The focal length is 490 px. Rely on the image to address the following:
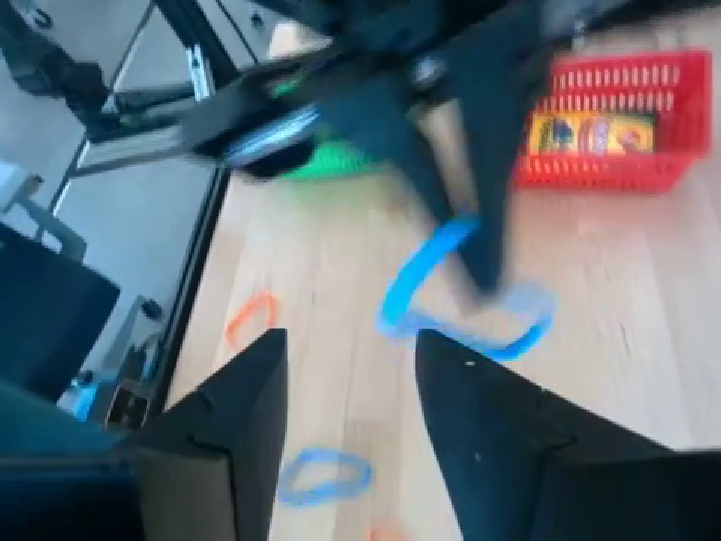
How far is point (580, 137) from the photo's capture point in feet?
1.499

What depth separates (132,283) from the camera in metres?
1.764

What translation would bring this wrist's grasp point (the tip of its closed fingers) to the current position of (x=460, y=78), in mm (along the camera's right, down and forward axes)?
(29, -74, 35)

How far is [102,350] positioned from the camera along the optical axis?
1.503 m

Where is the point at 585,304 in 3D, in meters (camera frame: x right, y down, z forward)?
(0.172, 0.026, 0.394)

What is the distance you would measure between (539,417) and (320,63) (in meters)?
0.137

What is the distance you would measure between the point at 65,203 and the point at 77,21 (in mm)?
1916

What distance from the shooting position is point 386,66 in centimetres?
15.3

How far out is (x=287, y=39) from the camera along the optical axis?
71.2 centimetres

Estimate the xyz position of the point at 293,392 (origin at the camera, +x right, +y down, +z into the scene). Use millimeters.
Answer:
(-60, 108, 426)

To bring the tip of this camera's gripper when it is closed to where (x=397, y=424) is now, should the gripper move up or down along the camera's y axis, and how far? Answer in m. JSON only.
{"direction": "down", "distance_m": 0.103}

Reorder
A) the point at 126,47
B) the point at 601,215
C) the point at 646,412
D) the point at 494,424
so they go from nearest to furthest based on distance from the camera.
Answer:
the point at 494,424
the point at 646,412
the point at 601,215
the point at 126,47

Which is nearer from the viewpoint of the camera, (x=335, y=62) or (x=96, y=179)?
(x=335, y=62)

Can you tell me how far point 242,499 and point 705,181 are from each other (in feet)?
1.539

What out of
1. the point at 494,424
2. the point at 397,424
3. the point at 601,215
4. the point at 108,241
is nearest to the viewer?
the point at 494,424

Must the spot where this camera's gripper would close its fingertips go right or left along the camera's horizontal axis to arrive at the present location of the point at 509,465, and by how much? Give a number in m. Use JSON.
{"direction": "right", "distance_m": 0.021}

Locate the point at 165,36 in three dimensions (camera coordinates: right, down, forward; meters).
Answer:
(-1.151, -1.384, 2.755)

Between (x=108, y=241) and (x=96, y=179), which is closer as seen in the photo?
(x=108, y=241)

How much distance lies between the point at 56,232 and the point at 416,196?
4.124 ft

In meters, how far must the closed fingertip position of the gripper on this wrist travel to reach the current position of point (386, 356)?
0.314

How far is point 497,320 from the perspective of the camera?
406 mm

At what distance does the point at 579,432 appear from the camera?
0.214ft

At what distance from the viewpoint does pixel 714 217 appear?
40.0 cm

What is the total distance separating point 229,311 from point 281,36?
45.7 cm

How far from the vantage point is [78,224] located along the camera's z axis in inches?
81.79

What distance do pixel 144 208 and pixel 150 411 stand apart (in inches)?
68.40

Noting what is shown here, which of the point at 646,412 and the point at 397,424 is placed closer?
the point at 646,412
